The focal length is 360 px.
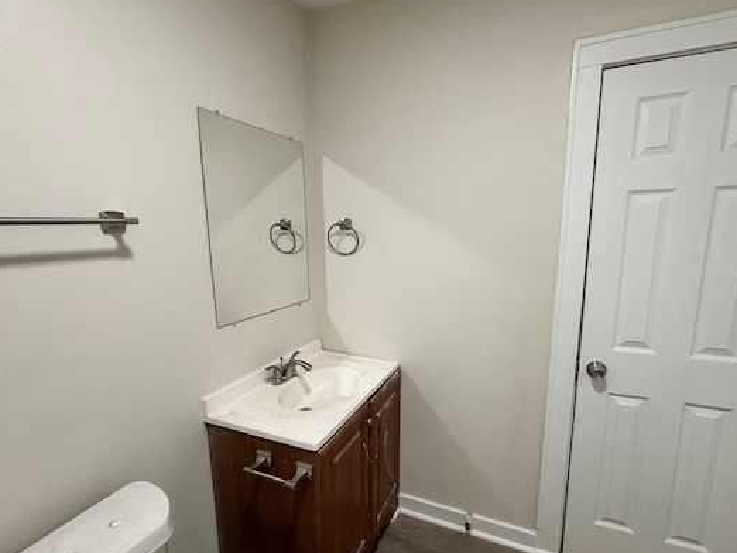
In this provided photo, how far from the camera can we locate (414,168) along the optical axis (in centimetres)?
171

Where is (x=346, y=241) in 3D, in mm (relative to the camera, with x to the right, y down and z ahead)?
(-109, -172, 1909)

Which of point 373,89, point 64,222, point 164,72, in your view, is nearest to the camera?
point 64,222

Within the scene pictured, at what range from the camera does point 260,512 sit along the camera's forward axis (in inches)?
49.9

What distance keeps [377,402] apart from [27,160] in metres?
1.37

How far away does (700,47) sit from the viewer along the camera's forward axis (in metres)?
1.22

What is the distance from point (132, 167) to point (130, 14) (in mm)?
425

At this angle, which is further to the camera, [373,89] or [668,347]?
[373,89]

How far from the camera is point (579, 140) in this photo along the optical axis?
140 centimetres

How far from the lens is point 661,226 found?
52.4 inches

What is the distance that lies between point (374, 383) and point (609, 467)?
1071mm

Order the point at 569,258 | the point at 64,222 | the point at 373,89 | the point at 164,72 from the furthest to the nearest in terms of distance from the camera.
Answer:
the point at 373,89 → the point at 569,258 → the point at 164,72 → the point at 64,222

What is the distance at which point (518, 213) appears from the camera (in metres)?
1.53

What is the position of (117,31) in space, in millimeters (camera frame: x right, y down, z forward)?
(-696, -678, 1086)

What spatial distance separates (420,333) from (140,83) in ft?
4.66

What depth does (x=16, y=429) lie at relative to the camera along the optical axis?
34.3 inches

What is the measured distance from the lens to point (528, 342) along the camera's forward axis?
157 cm

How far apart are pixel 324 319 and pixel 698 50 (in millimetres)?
1868

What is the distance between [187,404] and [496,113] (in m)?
1.64

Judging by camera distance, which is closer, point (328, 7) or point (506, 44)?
point (506, 44)

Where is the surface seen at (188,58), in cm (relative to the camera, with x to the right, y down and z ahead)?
(-60, -72, 129)

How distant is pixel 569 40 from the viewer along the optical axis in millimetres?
1401

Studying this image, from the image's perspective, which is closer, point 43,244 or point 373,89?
point 43,244
